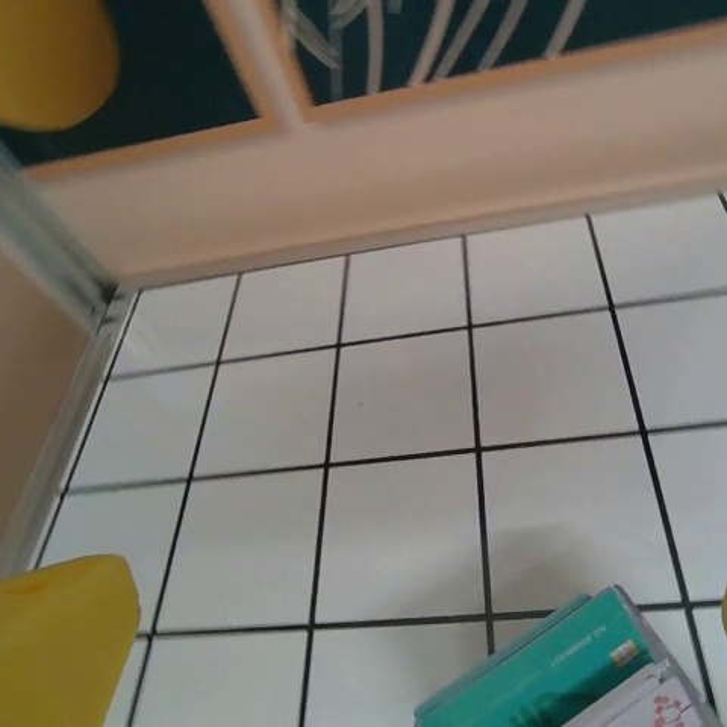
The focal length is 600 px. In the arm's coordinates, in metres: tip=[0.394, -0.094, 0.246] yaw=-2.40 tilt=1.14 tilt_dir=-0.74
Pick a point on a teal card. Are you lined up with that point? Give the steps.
Teal card: at (553, 679)
Spot straight below the gripper: below the picture
Gap right in the picture ≈ 0.018 m
Gap up in the picture ≈ 0.017 m
Picture right, in the arm's axes = (cos(yaw), sin(yaw)) = (cos(-2.40), sin(-2.40)) = (-0.737, -0.675)
Picture up, in the arm's axes = (-sin(yaw), cos(yaw)) = (0.675, -0.737)
Move = gap right * picture right + gap up * picture up = 0.018 * (-0.737, -0.675) + 0.017 * (0.675, -0.737) = (-0.002, -0.025) m
Goal = tip + move = (0.394, -0.094) + (-0.002, -0.025) = (0.392, -0.119) m
Distance to move = sqrt((-0.002)^2 + (-0.025)^2) = 0.025 m
Lined up (within 0.02 m)? 0.025 >= 0.02, so no
